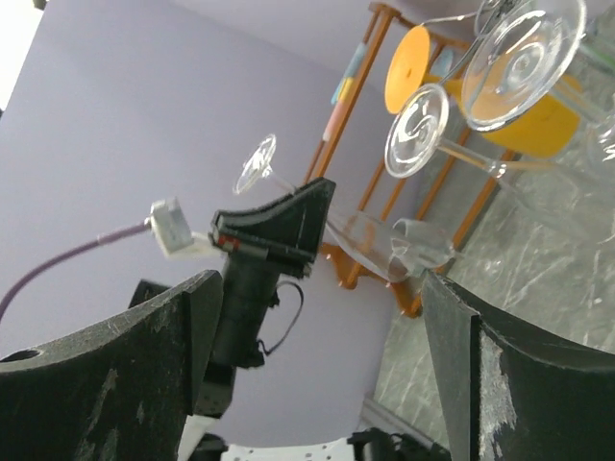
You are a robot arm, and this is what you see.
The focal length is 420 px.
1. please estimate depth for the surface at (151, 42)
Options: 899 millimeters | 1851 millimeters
899 millimeters
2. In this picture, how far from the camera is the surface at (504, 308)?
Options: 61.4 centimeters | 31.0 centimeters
61.4 centimeters
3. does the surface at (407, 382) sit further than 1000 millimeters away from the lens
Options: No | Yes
No
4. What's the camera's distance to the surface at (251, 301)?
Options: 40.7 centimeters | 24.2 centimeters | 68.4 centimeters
40.7 centimeters
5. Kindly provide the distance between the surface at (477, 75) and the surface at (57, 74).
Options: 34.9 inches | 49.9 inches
34.9 inches
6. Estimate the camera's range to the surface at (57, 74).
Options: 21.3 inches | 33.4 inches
33.4 inches
